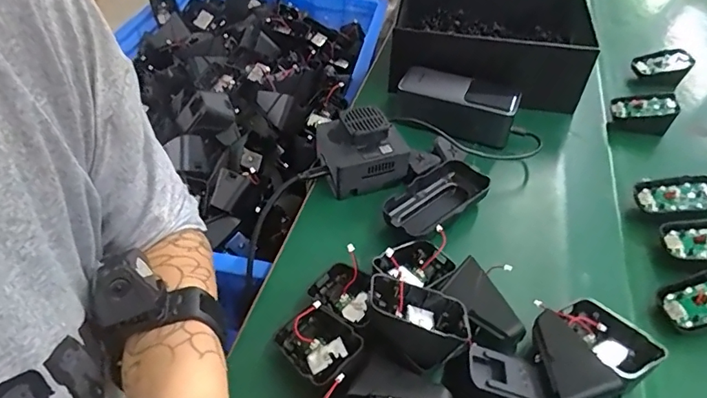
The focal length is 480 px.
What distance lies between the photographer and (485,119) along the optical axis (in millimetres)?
523

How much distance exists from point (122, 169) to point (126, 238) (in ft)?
0.204

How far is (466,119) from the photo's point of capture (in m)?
0.537

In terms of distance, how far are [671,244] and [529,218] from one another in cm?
12.3

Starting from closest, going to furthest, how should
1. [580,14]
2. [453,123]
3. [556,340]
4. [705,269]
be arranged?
1. [556,340]
2. [705,269]
3. [453,123]
4. [580,14]

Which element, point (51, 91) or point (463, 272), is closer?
point (51, 91)

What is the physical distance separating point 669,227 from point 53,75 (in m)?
0.489

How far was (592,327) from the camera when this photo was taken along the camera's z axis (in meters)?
0.359

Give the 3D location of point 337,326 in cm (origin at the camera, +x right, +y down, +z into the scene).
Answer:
(-1.1, 9.2, 34.8)

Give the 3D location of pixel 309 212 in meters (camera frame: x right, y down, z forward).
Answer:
(-0.043, 0.013, 0.467)

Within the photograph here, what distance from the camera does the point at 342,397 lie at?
0.304 meters

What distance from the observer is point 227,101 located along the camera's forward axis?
1.876 ft

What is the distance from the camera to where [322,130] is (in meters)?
0.487

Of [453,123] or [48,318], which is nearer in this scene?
[48,318]

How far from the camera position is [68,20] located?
0.228 metres

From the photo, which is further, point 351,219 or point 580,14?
point 580,14

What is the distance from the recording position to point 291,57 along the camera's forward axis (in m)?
0.724

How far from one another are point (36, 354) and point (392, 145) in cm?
33.5

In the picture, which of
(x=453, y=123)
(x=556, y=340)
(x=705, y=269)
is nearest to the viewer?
(x=556, y=340)

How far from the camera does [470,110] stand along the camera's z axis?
525mm

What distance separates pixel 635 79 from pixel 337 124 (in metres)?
0.459

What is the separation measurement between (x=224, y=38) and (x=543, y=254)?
1.681 feet

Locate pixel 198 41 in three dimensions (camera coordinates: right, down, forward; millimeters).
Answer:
(-226, -229, 701)
